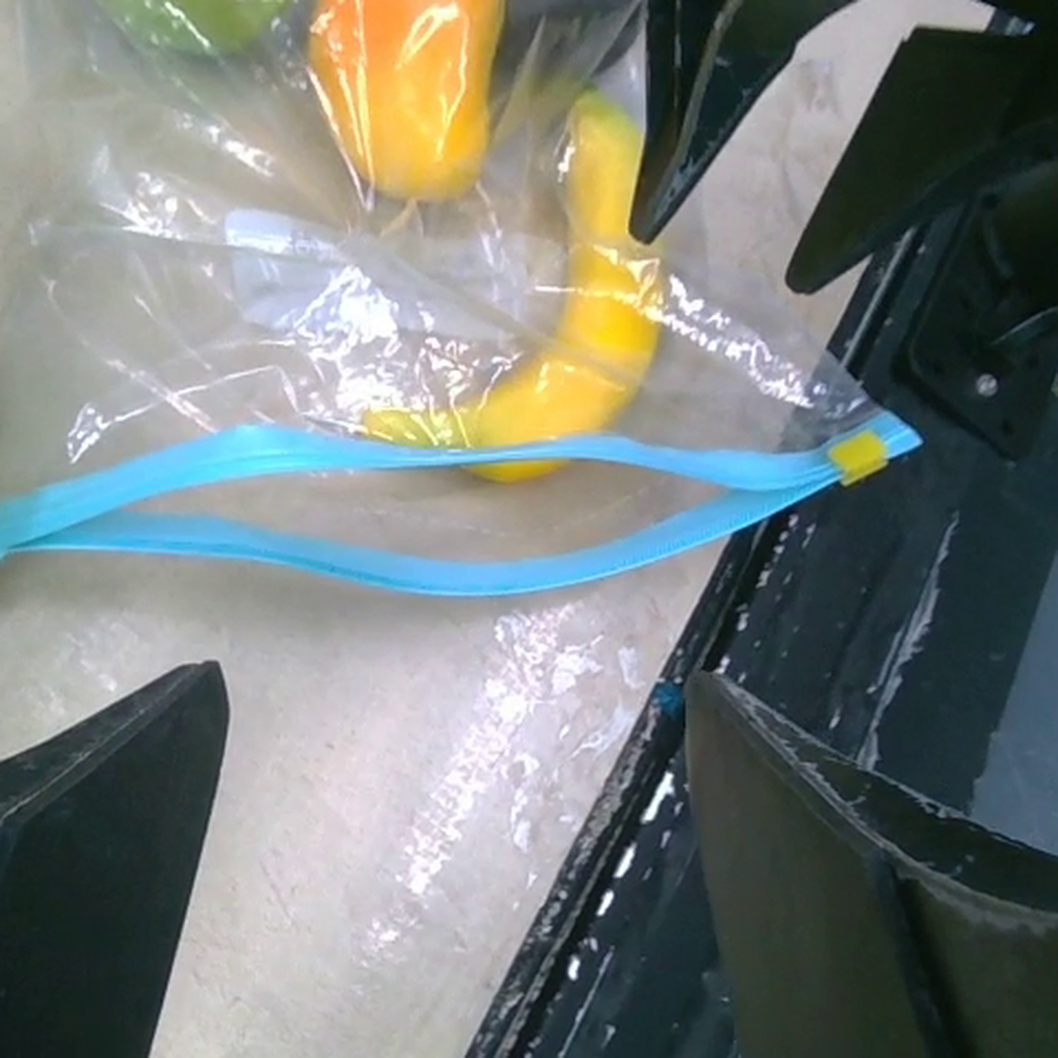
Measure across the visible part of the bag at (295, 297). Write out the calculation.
Real size ≈ 27.9 cm
Opposite edges: (12, 297), (790, 297)
Apparent size = 790 - 12 = 778 px
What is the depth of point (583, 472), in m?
0.324
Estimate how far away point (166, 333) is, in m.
0.280
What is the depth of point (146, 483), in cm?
21.4
